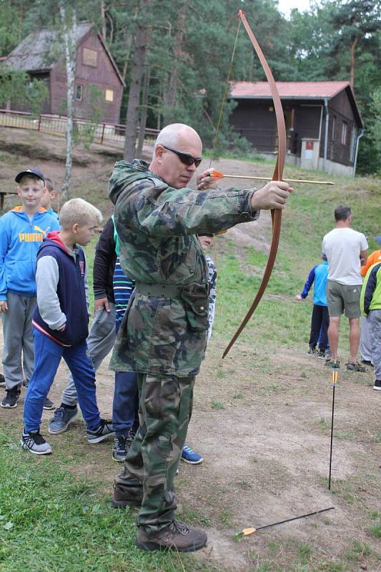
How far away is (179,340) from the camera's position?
281 centimetres

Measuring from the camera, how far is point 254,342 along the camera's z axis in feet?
27.0

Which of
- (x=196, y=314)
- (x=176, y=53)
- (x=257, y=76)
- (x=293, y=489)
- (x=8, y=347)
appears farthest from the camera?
(x=257, y=76)

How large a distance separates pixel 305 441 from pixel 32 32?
19.1 m

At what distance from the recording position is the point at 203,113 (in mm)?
20359

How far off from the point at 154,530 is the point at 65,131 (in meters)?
23.1

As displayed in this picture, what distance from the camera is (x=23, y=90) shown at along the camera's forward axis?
75.0 ft

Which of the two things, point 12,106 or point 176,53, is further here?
point 12,106

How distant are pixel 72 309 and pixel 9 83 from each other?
20.9m

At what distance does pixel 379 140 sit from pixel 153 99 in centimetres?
2015

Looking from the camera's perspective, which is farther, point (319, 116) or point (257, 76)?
point (257, 76)

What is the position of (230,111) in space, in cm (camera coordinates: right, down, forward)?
(152, -663, 2189)

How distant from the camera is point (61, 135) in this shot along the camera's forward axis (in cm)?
2414

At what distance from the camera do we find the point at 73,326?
12.8 ft

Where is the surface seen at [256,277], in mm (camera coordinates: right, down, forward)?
(1620, -203, 14219)

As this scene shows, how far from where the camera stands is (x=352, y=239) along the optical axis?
708cm

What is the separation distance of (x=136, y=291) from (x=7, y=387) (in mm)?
2427

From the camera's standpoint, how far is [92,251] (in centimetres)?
1499

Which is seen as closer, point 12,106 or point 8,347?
point 8,347

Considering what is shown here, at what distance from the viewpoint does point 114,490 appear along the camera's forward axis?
3.35 metres

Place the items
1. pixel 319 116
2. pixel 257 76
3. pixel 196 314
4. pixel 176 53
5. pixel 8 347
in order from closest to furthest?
pixel 196 314
pixel 8 347
pixel 176 53
pixel 319 116
pixel 257 76

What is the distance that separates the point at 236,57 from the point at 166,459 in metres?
17.7

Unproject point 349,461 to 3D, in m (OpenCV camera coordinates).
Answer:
(1.16, 1.28, 4.20)
